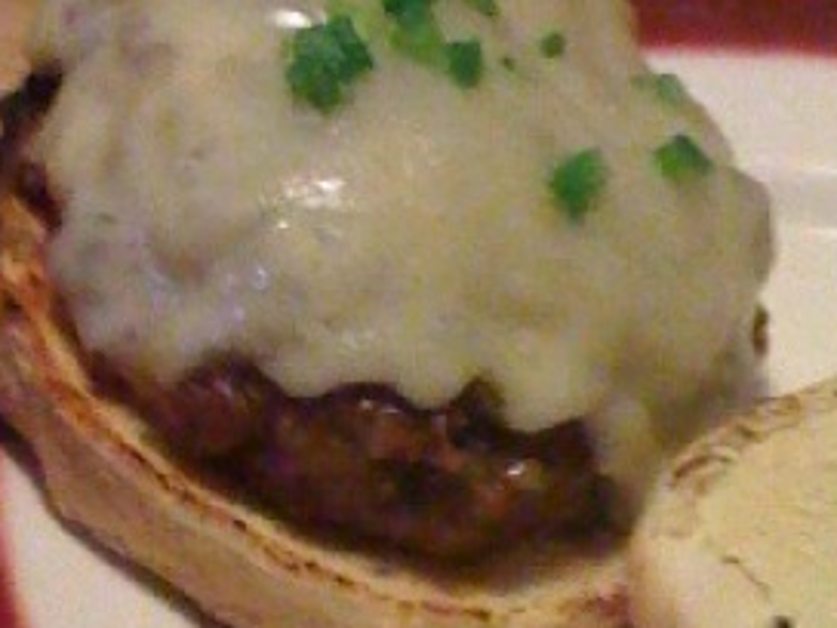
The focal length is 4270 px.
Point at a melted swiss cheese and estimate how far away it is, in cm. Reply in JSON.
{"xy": [389, 161], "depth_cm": 53.8}
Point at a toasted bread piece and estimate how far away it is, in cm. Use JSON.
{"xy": [235, 527], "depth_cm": 52.5}
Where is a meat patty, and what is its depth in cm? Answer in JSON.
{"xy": [352, 438], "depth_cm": 53.1}
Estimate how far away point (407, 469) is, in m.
0.53
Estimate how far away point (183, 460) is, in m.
0.53
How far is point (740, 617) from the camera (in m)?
0.50
